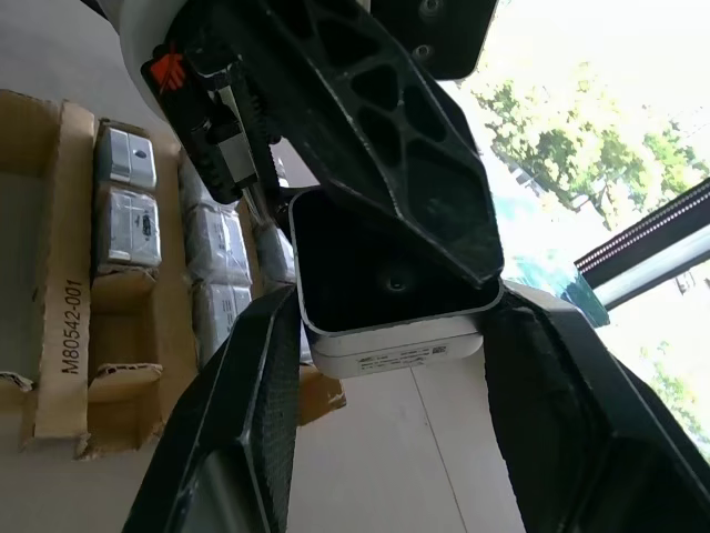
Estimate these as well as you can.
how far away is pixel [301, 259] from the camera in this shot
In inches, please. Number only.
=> 4.0
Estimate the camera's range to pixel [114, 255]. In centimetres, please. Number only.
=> 19.6
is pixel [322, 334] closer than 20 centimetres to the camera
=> Yes.
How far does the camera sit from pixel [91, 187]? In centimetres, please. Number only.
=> 22.2
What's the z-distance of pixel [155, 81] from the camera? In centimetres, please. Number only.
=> 10.5
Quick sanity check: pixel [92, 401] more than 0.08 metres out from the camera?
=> Yes.
